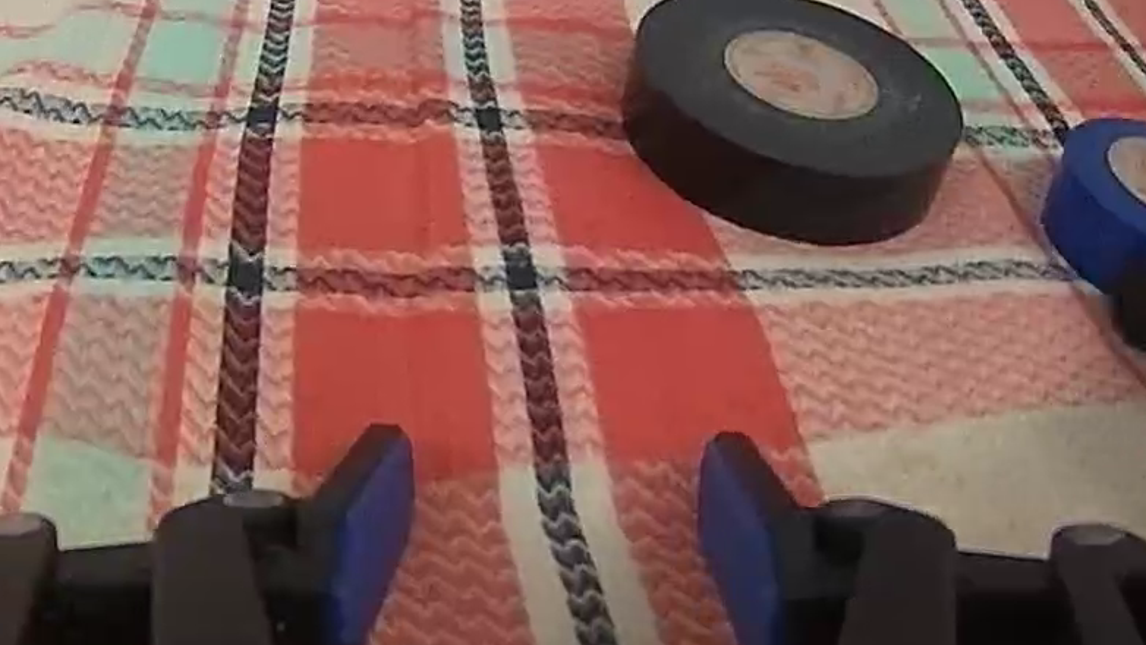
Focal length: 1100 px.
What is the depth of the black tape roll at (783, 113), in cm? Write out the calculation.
Real span ≈ 7.0 cm
Edges: (631, 64), (945, 169)
Span in the image = √((945 − 631)² + (169 − 64)²) = 331 px
Distance = focal length × real span / span in the image = 1100 × 7.0 / 331 = 23.3 cm
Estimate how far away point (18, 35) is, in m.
0.244
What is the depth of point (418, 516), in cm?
15.0
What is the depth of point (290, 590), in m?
0.092
